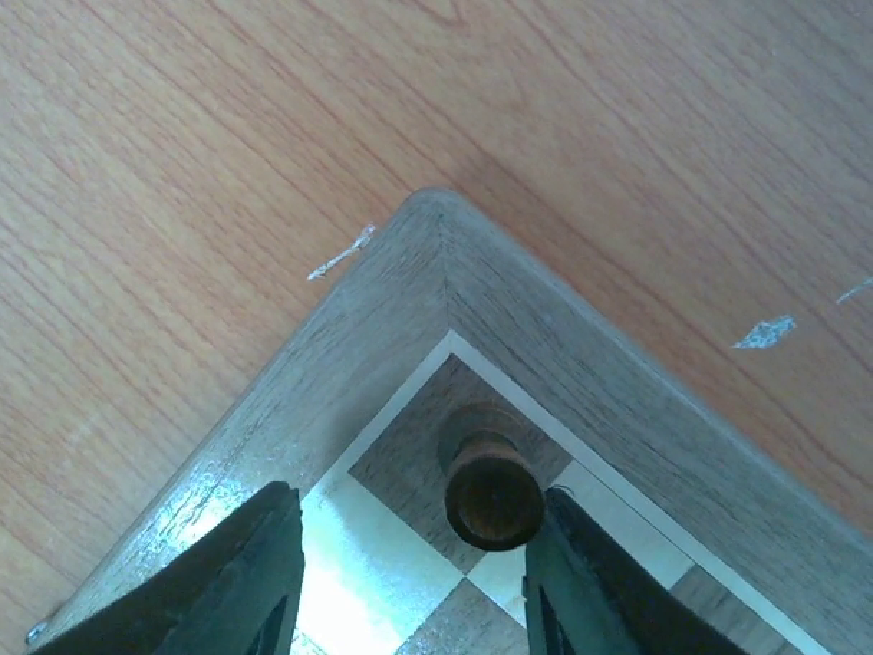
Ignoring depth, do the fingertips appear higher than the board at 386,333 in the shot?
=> No.
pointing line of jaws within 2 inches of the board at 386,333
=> yes
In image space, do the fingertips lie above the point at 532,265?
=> No.
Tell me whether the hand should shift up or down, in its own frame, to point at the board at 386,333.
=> The gripper should go up.
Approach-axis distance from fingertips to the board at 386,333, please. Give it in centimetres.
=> Close to 2.3 centimetres.
